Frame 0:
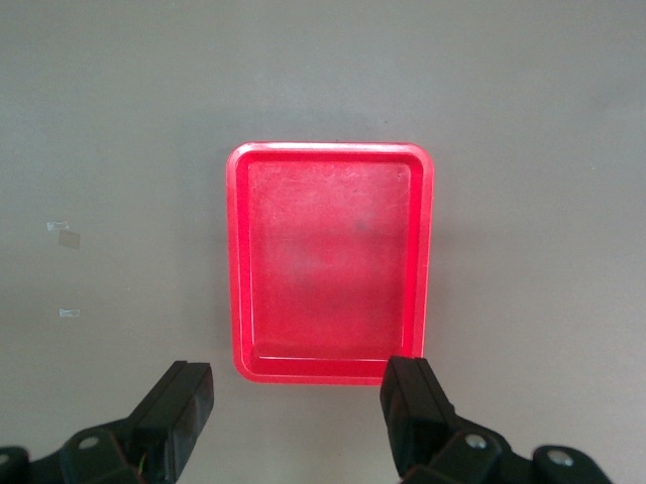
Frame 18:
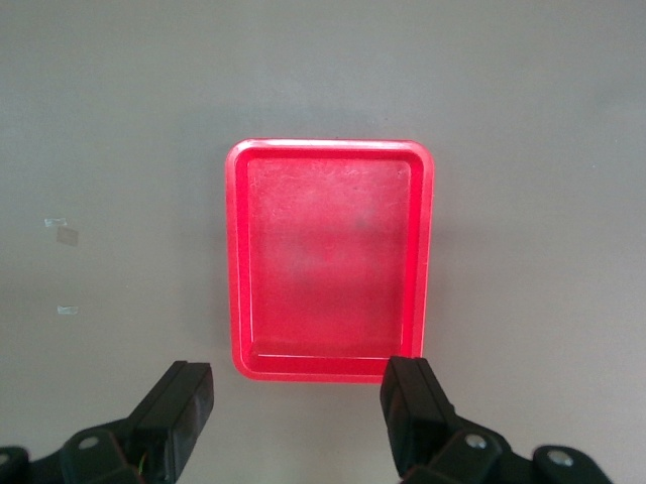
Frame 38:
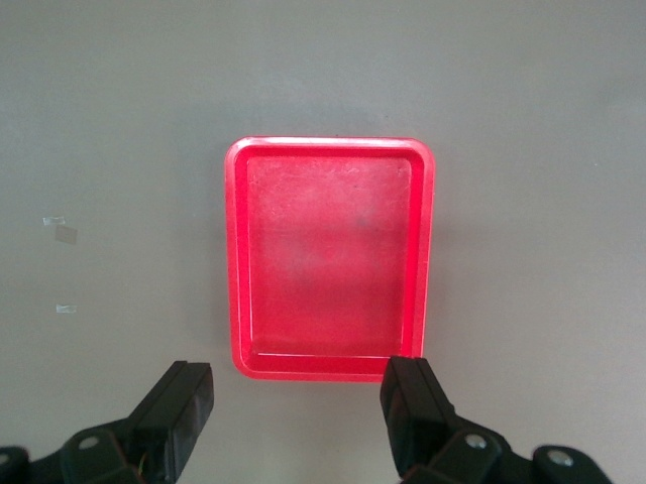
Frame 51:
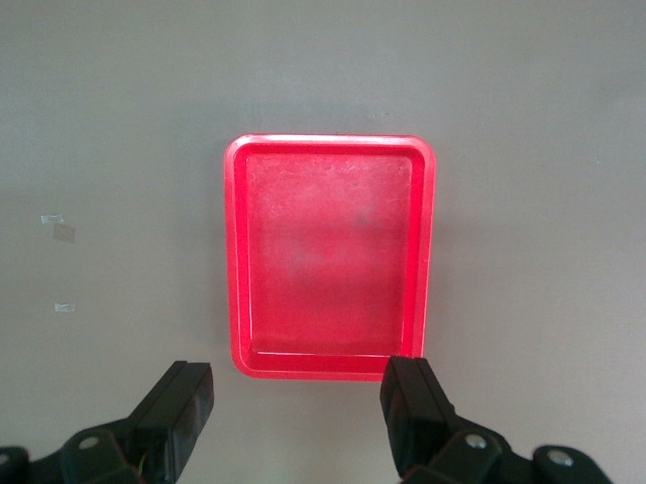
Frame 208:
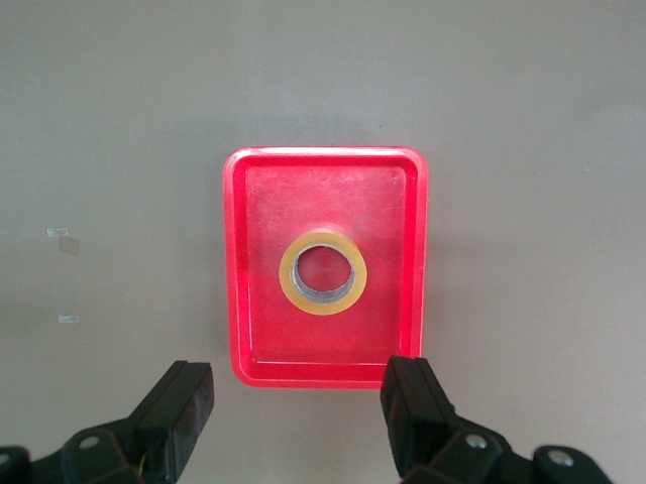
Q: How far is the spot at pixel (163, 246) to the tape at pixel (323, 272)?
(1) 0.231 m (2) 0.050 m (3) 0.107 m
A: (1)
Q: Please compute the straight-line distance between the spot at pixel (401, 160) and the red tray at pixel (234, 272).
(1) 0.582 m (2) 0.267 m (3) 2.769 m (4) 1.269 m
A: (2)
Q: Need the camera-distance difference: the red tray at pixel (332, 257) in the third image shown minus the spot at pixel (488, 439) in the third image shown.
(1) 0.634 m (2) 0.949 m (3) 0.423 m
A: (3)
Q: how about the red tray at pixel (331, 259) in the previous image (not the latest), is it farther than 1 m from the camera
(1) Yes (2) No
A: (2)
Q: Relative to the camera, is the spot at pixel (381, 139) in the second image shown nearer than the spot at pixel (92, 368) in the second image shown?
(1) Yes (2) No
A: (1)
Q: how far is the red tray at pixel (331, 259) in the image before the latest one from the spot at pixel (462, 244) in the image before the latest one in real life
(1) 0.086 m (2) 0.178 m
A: (2)
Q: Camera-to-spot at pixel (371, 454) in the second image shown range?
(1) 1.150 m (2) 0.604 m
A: (2)
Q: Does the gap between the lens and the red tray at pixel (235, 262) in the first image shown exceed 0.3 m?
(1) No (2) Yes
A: (2)
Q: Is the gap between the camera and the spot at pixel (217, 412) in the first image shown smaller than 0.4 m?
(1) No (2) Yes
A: (1)
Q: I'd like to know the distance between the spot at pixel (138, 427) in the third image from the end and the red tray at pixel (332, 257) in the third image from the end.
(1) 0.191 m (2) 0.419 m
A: (2)
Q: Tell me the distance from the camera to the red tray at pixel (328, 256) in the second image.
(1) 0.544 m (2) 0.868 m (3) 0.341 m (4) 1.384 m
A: (1)
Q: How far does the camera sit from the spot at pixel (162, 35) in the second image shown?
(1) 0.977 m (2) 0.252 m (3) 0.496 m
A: (3)
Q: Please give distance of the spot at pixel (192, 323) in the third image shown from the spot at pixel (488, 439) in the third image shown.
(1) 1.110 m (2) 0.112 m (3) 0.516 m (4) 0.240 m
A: (3)
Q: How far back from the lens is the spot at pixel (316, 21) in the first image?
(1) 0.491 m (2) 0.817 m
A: (1)
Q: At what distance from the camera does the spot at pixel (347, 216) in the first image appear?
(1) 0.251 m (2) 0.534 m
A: (2)
